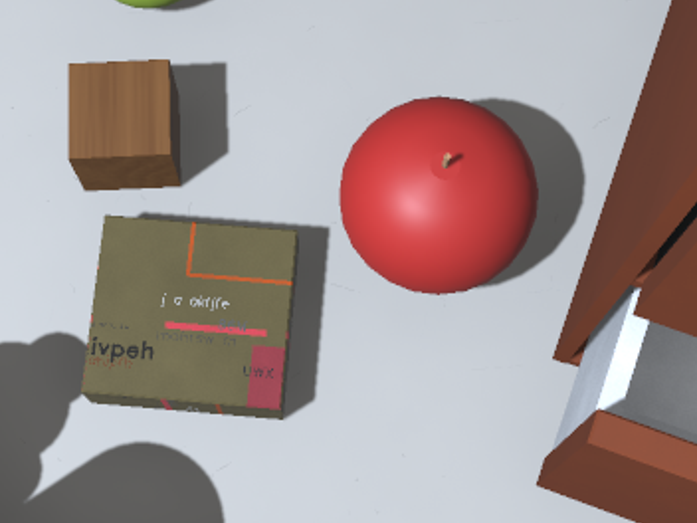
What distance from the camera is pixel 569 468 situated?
518mm

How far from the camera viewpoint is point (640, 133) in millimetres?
563

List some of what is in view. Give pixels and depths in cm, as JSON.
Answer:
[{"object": "box", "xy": [193, 317], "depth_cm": 57.6}]

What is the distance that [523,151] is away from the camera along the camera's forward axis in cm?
56.6

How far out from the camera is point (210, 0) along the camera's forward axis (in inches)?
25.34

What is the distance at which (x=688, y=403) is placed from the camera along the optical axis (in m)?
0.588

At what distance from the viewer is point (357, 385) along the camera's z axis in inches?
23.49

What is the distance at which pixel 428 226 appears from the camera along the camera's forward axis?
0.544 meters
